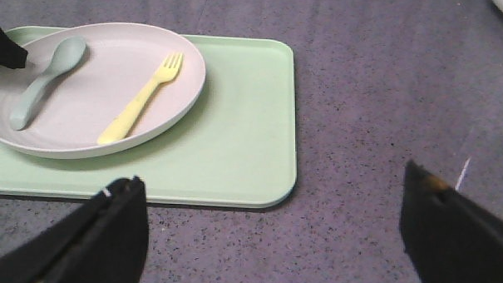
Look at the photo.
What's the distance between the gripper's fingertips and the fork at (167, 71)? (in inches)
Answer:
15.3 inches.
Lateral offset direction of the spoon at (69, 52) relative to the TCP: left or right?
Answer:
Left.
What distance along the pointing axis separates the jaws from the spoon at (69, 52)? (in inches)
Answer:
14.8 inches.
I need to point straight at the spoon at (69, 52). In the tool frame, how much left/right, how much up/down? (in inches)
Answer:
Left by 9.3 inches, down by 2.2 inches.
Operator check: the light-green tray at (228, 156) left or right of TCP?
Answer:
Left.
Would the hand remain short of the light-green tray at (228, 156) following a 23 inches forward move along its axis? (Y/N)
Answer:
N.
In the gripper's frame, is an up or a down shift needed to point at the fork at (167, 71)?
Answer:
Down.
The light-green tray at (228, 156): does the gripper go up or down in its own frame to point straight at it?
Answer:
Down.
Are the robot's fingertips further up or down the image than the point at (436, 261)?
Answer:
Up.
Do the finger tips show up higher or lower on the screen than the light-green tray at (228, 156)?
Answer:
Lower.
